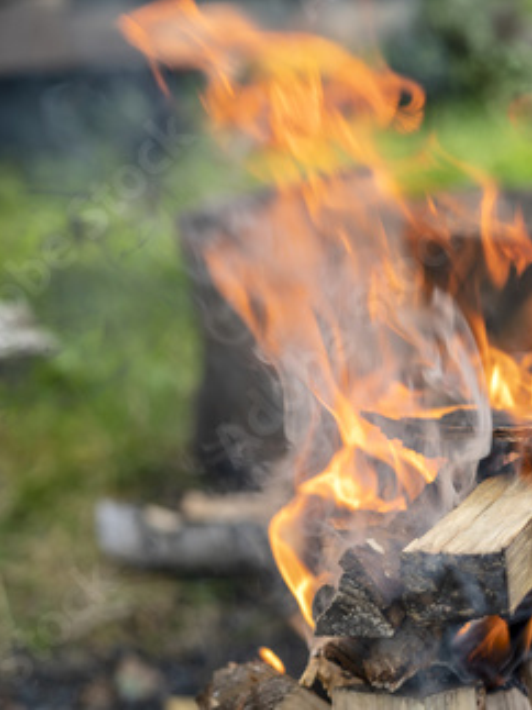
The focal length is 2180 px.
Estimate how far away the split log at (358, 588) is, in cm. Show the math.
Opposite edges: (368, 539), (368, 639)
Physical size ≈ 5.4 cm
Apparent size = 639 − 539 = 100 px
Depth = focal length × physical size ÷ apparent size = 2180 × 5.4 ÷ 100 = 117.7 cm
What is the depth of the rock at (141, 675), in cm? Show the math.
Opposite edges: (135, 655), (135, 703)
Physical size ≈ 4.7 cm
Apparent size = 703 − 655 = 48 px
Depth = focal length × physical size ÷ apparent size = 2180 × 4.7 ÷ 48 = 213.5 cm
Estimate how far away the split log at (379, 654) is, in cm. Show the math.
Opposite edges: (303, 673), (438, 653)
Physical size ≈ 7.6 cm
Apparent size = √((438 − 303)² + (673 − 653)²) = 136 px
Depth = focal length × physical size ÷ apparent size = 2180 × 7.6 ÷ 136 = 121.8 cm
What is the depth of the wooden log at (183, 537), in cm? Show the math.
Opposite edges: (95, 529), (269, 549)
Physical size ≈ 17.8 cm
Apparent size = √((269 − 95)² + (549 − 529)²) = 175 px
Depth = focal length × physical size ÷ apparent size = 2180 × 17.8 ÷ 175 = 221.7 cm
